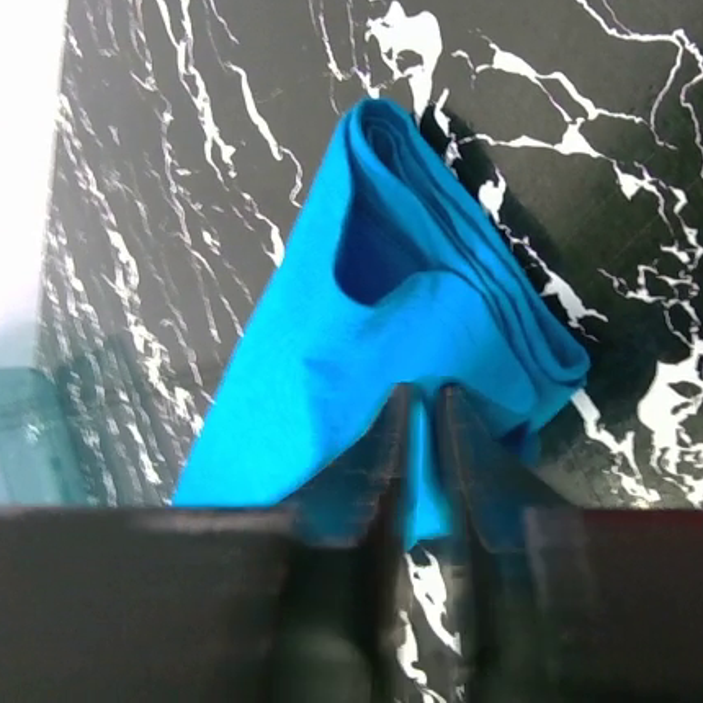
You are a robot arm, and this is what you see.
- the cloth @ x=399, y=286 sideways correction (m; count right as positive): -0.01
